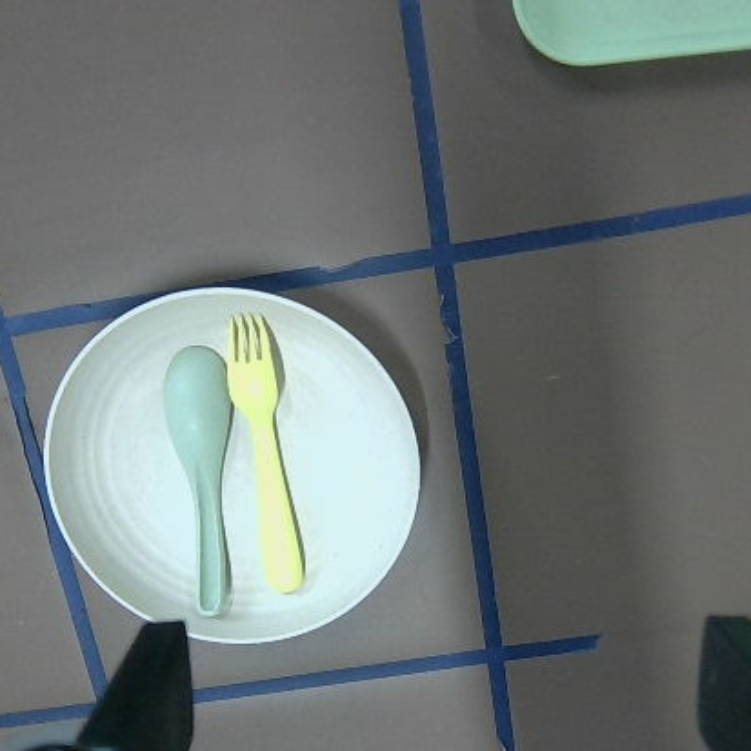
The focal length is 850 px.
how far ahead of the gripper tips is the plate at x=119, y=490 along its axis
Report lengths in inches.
12.1 in
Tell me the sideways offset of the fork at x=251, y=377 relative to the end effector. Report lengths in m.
0.086 m to the left
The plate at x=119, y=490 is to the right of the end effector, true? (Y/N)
N
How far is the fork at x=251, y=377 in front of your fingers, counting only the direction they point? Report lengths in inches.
11.4 in
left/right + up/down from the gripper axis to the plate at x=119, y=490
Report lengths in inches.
6.5 in to the left, 2.3 in down
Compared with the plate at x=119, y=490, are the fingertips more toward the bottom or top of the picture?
bottom
